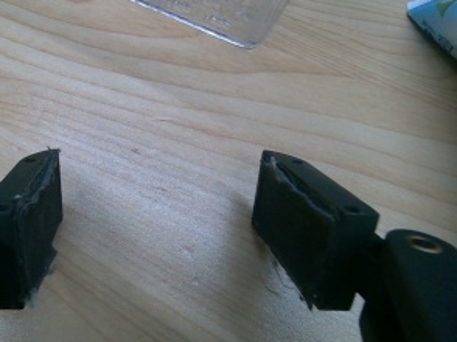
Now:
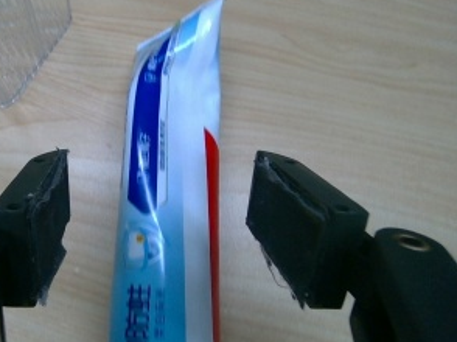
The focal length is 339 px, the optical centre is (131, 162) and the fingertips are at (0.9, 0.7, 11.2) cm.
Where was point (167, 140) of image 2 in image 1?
out of view
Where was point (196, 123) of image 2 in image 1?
out of view
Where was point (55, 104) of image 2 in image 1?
[314, 55]
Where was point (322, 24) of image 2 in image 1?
out of view
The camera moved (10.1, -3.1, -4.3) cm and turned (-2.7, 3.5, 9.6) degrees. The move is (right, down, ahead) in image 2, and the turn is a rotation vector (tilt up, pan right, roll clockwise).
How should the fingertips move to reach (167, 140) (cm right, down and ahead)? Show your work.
Match in image 1: out of view, so can't triangulate
Depth by eye ≈ 13.4 cm
Right of the camera = (x - centre x) · depth / focal length = (167 - 131) · 13.4 / 339 = 1.4 cm
Down from the camera = (y - centre y) · depth / focal length = (140 - 162) · 13.4 / 339 = -0.9 cm
From the fingertips = (right, down, depth) - fingertips = (1.4, -0.9, 13.4) - (0.9, 0.7, 11.2) = (0.5, -1.6, 2.2) cm
Between the fingers? no
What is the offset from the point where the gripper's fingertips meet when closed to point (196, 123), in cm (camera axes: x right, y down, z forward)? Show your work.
Match in image 1: out of view, so can't triangulate
Depth by eye ≈ 14.6 cm
Right of the camera = (x - centre x) · depth / focal length = (196 - 131) · 14.6 / 339 = 2.8 cm
Down from the camera = (y - centre y) · depth / focal length = (123 - 162) · 14.6 / 339 = -1.7 cm
From the fingertips = (right, down, depth) - fingertips = (2.8, -1.7, 14.6) - (0.9, 0.7, 11.2) = (1.9, -2.4, 3.4) cm
Between the fingers? no
